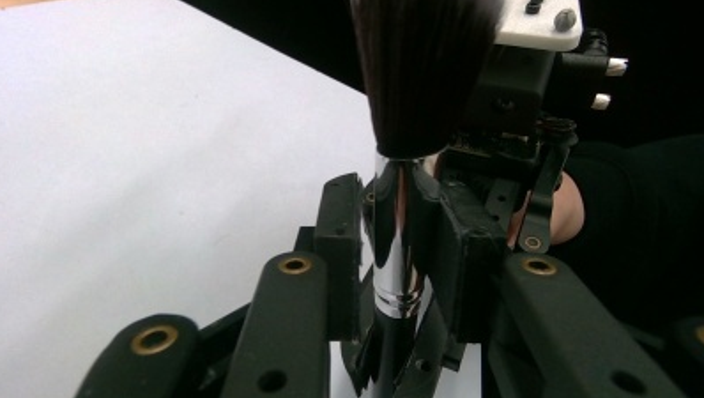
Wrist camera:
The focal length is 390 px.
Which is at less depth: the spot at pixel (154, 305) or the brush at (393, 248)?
The brush at (393, 248) is closer.
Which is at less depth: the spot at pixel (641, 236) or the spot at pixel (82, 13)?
The spot at pixel (641, 236) is closer.
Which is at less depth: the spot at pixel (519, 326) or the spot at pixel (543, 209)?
The spot at pixel (519, 326) is closer.
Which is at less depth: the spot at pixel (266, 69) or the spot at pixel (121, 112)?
The spot at pixel (121, 112) is closer.
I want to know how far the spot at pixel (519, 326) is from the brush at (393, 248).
0.039m
